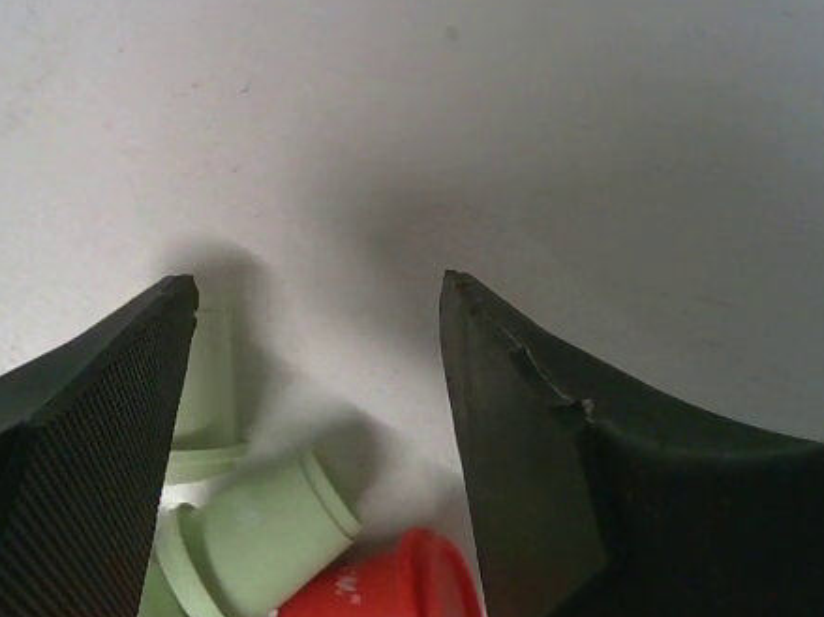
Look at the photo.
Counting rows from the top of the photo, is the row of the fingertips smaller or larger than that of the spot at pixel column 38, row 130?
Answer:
larger
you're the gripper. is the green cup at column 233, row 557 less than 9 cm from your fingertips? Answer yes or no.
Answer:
yes
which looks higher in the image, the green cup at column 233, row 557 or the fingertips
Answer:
the fingertips
